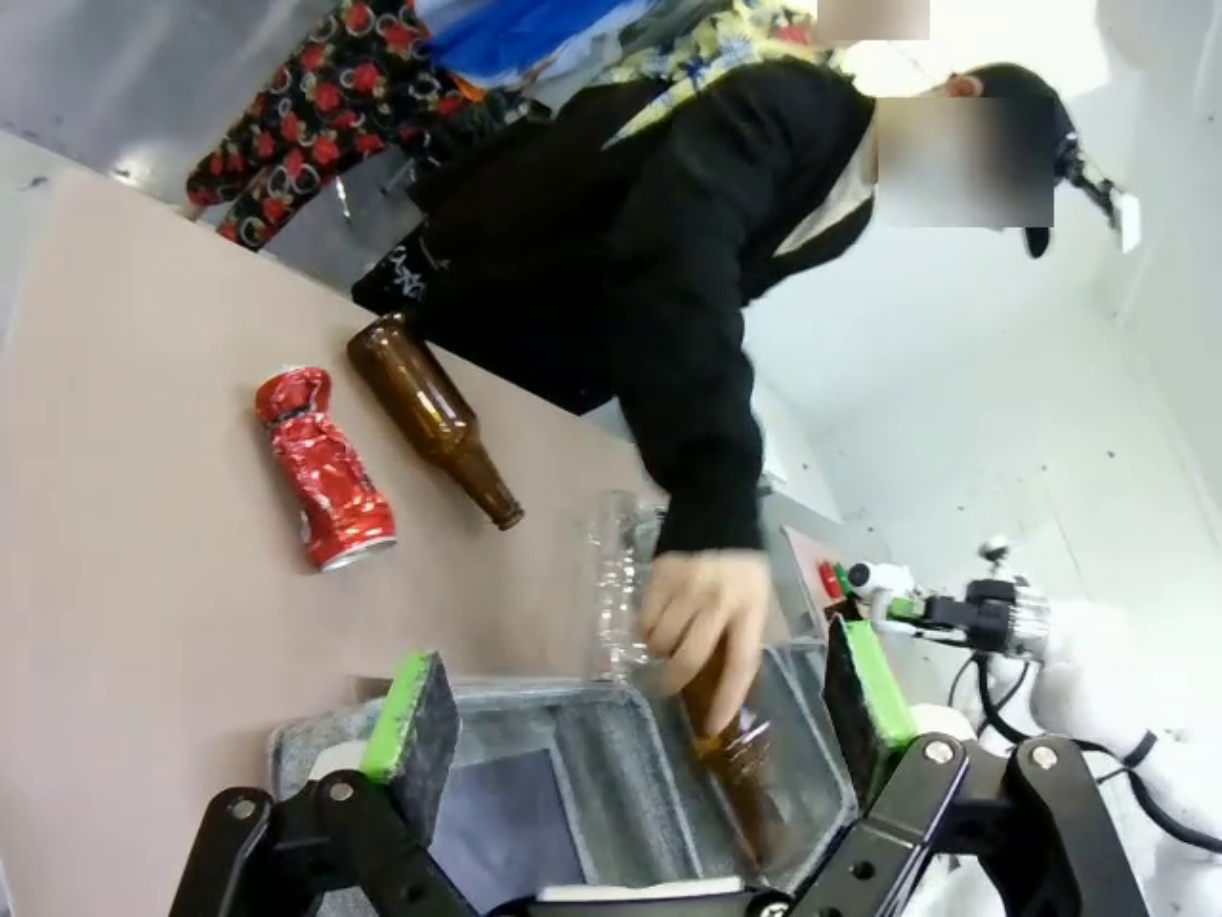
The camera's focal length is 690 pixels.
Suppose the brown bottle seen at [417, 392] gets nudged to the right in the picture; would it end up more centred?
yes
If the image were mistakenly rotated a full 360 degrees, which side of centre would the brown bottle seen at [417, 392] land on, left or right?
left
